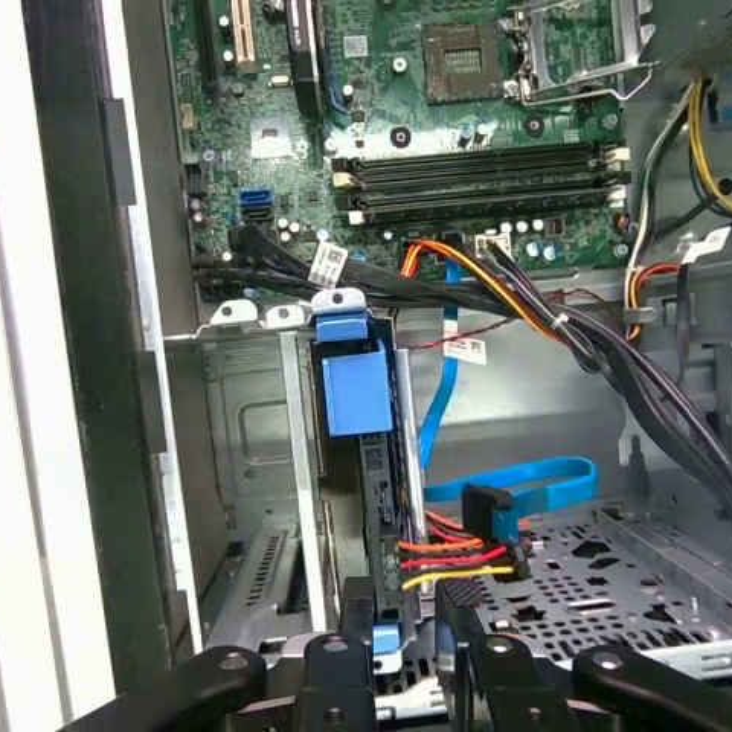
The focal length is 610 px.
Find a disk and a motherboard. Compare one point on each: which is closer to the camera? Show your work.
Disk: at (374, 504), depth ~ 20.7 cm
Motherboard: at (462, 90), depth ~ 33.1 cm
Depths: 20.7 < 33.1
Answer: disk
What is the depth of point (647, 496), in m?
0.36
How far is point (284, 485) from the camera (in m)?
0.35
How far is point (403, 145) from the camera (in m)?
0.33
